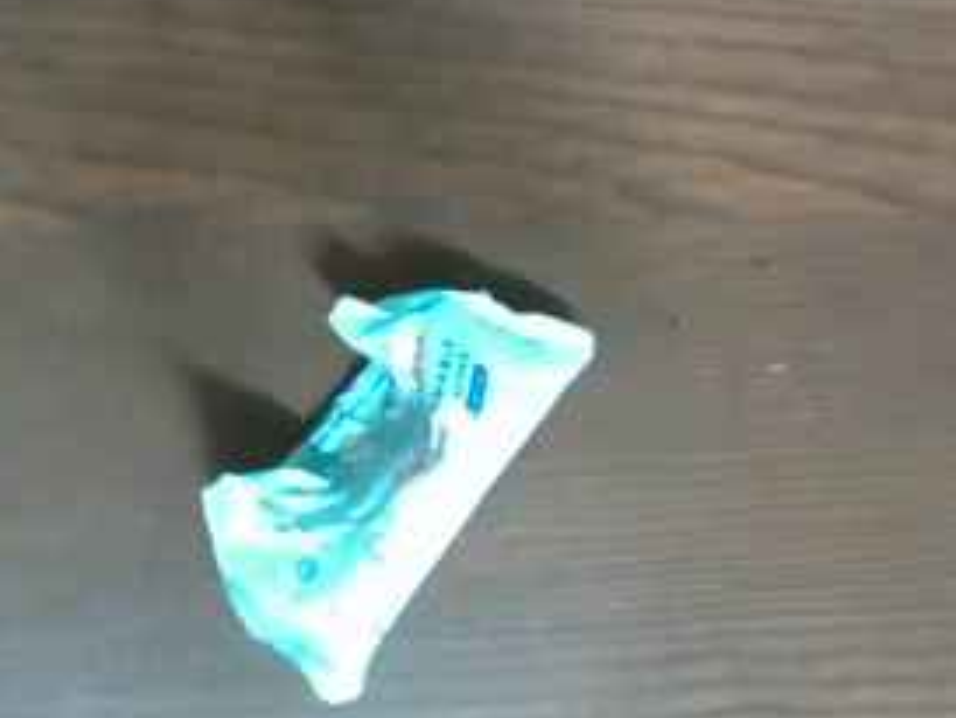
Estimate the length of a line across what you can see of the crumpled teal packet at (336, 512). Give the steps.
Physical span ≈ 11.0 cm
Edge pixels: (250, 636), (489, 295)
Apparent span = √((489 - 250)² + (636 - 295)²) = 416 px
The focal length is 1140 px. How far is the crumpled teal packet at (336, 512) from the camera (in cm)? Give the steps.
Depth = focal length · physical span / apparent span = 1140 · 11.0 / 416 = 30.1 cm
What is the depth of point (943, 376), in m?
0.387
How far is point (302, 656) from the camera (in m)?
0.293
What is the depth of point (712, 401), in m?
0.366
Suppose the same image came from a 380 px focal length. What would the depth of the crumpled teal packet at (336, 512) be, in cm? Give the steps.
Depth = focal length · physical span / apparent span = 380 · 11.0 / 416 = 10.0 cm
